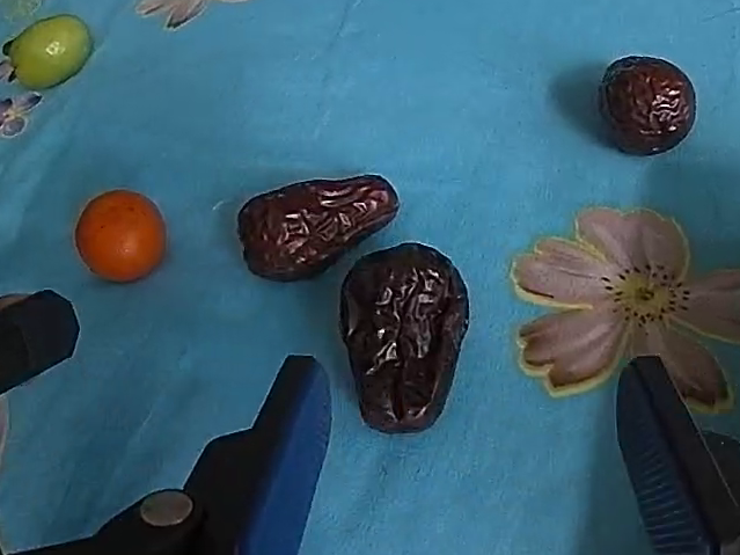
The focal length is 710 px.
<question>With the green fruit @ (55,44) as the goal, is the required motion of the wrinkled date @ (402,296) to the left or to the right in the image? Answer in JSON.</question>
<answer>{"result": "left"}</answer>
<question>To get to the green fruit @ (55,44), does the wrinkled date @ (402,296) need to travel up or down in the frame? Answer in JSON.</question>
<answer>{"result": "up"}</answer>
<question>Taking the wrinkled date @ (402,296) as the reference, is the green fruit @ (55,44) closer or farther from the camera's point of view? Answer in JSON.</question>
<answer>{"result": "farther"}</answer>
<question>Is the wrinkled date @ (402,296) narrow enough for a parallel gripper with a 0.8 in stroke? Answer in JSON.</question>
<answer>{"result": false}</answer>
